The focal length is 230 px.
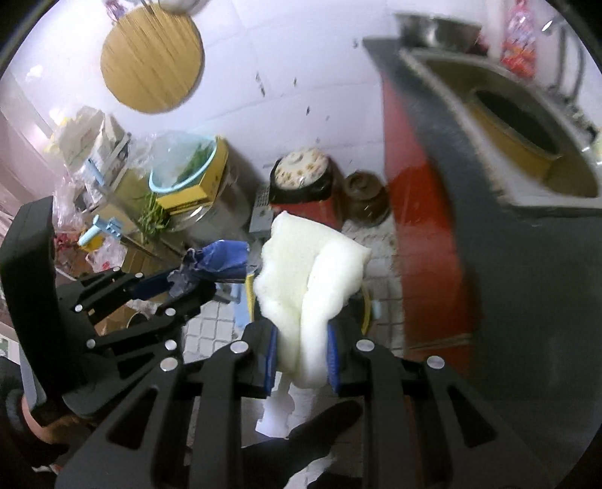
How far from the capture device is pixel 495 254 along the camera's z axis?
0.150m

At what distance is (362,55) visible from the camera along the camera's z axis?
543 mm

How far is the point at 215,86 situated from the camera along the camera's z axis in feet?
2.195

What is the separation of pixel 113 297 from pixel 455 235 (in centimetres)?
29.9

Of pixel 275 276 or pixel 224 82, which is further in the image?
pixel 224 82

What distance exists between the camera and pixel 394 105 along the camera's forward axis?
0.520m

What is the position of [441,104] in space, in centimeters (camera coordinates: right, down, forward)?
(20.4, -20.7, 24.4)

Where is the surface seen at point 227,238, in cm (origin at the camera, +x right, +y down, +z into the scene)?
(-35.0, -3.9, 104.6)

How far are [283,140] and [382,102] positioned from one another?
1.451 ft

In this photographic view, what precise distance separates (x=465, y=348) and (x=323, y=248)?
0.252 meters

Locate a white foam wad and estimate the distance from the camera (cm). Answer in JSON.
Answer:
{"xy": [308, 286], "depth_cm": 11.4}

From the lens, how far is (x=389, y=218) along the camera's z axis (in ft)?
3.378

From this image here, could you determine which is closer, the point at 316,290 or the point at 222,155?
the point at 316,290

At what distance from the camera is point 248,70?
2.031 feet

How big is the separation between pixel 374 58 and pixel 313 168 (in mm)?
477

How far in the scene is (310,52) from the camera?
556 millimetres

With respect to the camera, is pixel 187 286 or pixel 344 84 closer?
pixel 187 286

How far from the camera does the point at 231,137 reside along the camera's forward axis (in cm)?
90.7
